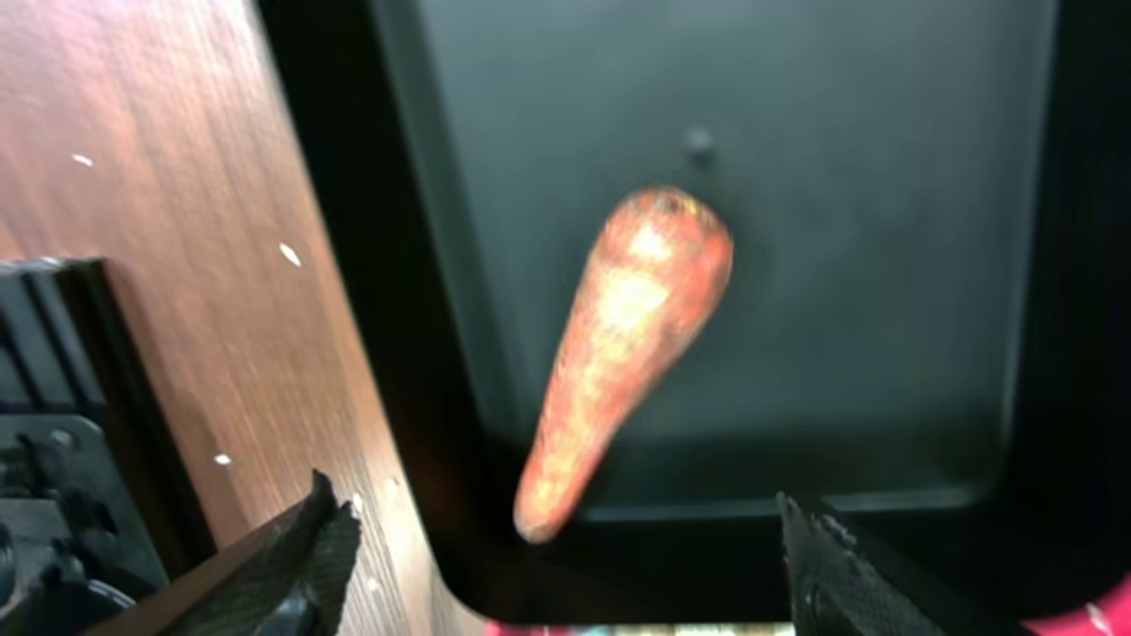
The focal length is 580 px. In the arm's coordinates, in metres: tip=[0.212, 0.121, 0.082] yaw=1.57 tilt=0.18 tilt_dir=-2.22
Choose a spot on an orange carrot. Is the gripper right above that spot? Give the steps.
Orange carrot: at (658, 267)
Where the gripper would land: (599, 360)
Error right in the picture ≈ 0.014 m
Error up in the picture ≈ 0.028 m
Picture right, in the arm's axes = (cos(yaw), sin(yaw)) = (cos(1.57), sin(1.57)) = (0.001, 1.000)
Picture up, in the arm's axes = (-sin(yaw), cos(yaw)) = (-1.000, 0.001)
Move = error right · picture right + error up · picture up = 0.014 · (0.001, 1.000) + 0.028 · (-1.000, 0.001) = (-0.028, 0.014) m
Target = tip + move = (0.212, 0.121) + (-0.028, 0.014) = (0.184, 0.135) m
Distance to move = √((-0.028)² + 0.014²) = 0.031 m
Lined up (within 0.02 m)? 0.031 ≥ 0.02, so no
